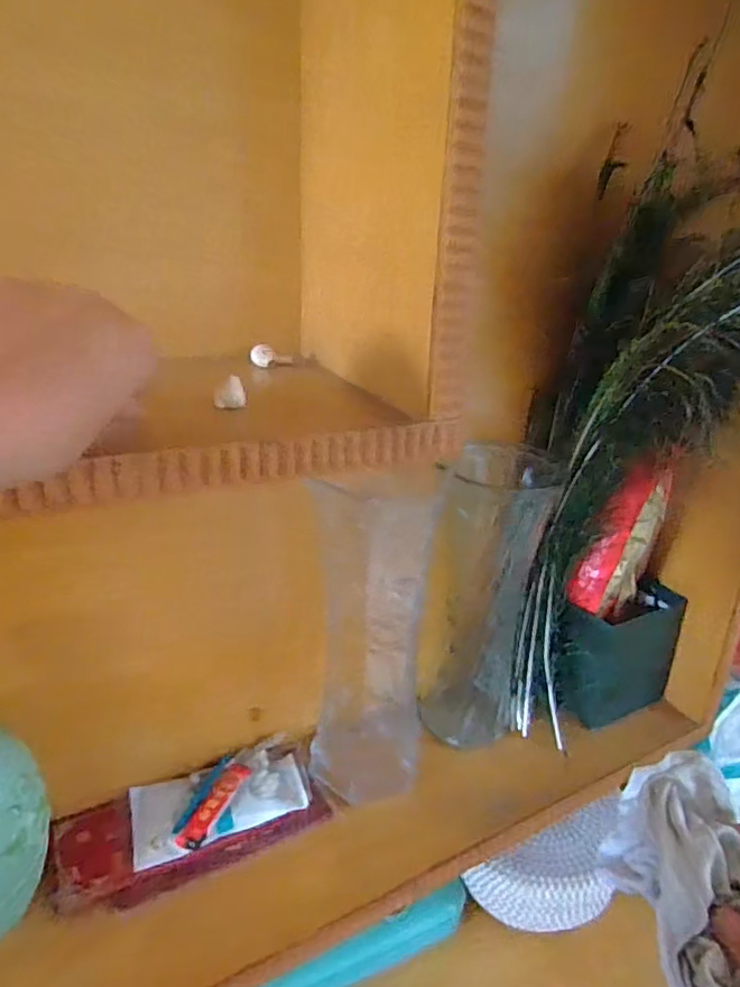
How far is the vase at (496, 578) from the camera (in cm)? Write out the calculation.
Edges: (513, 446), (449, 746)
Real span ≈ 29.9 cm
Span in pixels = √((513 − 449)² + (746 − 446)²) = 307 px
Focal length ≈ 650 px
Depth = focal length × real span ÷ span in pixels = 650 × 29.9 ÷ 307 = 63.3 cm
